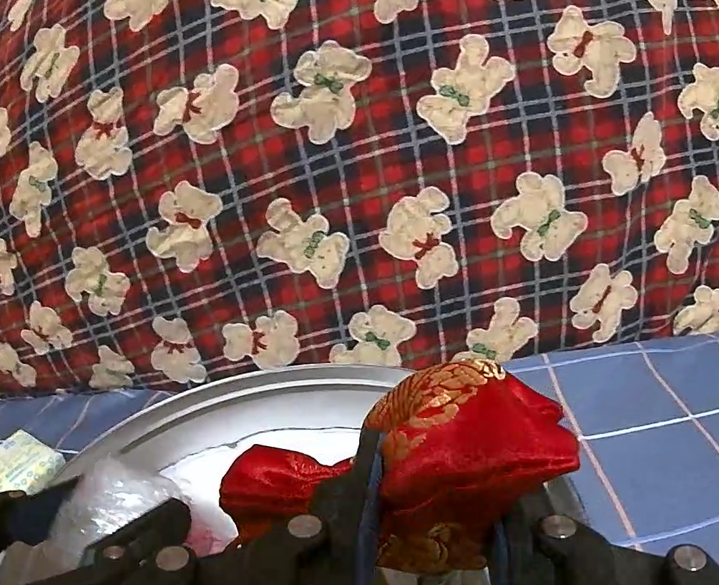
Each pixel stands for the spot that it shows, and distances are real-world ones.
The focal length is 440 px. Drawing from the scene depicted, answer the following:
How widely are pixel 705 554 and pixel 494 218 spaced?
0.977 feet

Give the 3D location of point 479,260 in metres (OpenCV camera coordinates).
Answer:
(0.095, -0.026, 0.340)

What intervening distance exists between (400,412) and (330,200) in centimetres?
24.9

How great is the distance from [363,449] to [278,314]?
275 millimetres

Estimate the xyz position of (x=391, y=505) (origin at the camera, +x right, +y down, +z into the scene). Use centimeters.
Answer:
(0.6, 4.8, 9.1)

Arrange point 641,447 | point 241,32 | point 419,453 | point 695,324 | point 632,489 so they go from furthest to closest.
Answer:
point 695,324 → point 241,32 → point 641,447 → point 632,489 → point 419,453

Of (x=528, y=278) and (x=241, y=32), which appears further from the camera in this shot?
(x=528, y=278)

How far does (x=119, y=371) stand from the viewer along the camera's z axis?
1.311 ft

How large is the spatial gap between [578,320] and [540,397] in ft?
0.942

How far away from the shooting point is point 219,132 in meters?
0.309

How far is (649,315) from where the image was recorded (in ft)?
1.106

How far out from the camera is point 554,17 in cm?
26.2

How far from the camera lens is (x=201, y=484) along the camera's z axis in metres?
0.251

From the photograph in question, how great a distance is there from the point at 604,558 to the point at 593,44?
34.1cm

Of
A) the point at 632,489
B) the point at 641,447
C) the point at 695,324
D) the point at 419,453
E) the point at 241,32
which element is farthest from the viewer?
the point at 695,324

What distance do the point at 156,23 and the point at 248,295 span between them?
24.2 centimetres

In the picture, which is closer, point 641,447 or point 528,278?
point 641,447

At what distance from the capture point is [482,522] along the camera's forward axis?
86 mm

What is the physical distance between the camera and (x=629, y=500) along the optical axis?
191mm

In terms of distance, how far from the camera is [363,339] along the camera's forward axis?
0.375 m

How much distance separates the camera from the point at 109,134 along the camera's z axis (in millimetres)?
305

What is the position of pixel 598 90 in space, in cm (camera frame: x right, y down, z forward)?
(17.4, -15.9, 27.4)

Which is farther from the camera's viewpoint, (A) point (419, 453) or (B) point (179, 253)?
(B) point (179, 253)
